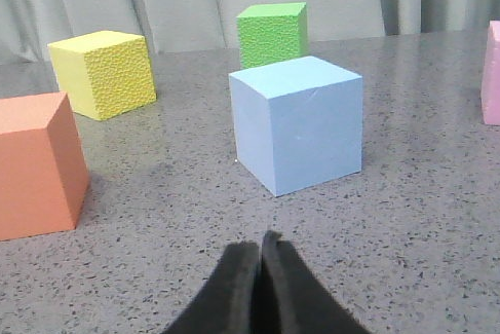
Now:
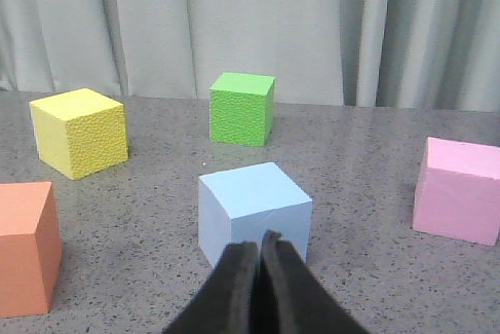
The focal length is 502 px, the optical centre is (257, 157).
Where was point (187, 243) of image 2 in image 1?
[224, 159]
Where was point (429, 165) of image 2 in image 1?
[497, 40]
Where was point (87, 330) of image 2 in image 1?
[118, 240]
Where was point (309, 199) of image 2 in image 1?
[358, 77]
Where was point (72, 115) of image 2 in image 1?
[90, 48]
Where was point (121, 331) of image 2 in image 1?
[156, 238]
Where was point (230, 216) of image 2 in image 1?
[267, 96]
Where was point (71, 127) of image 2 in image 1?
[90, 60]
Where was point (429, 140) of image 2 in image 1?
[492, 24]
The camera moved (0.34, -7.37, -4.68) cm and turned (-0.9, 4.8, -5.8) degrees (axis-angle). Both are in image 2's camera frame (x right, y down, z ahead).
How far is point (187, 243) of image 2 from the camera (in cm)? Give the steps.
In image 1: (224, 159)
Lens distortion: small
Corrected for the turn = (224, 159) rotated by (0.9, -4.8, 5.8) degrees = (182, 146)
Parallax in y = 146 - 243 = -97 px
Pixels from centre = 146 - 157 = -11 px
Depth = (focal length * move down - pixels from centre * move ahead) / parallax = (502 * (-7.37) - (-11) * (-4.68)) / (-97) = (-3699.74 - 51.48) / (-97) = -3751.22 / (-97) = 38.7 cm
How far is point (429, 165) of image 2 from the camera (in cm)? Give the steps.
In image 1: (497, 40)
Lens distortion: small
Corrected for the turn = (497, 40) rotated by (0.9, -4.8, 5.8) degrees = (458, 58)
Parallax in y = 58 - 165 = -107 px
Pixels from centre = 58 - 157 = -99 px
Depth = (focal length * move down - pixels from centre * move ahead) / parallax = (502 * (-7.37) - (-99) * (-4.68)) / (-107) = (-3699.74 - 463.32) / (-107) = -4163.06 / (-107) = 38.9 cm
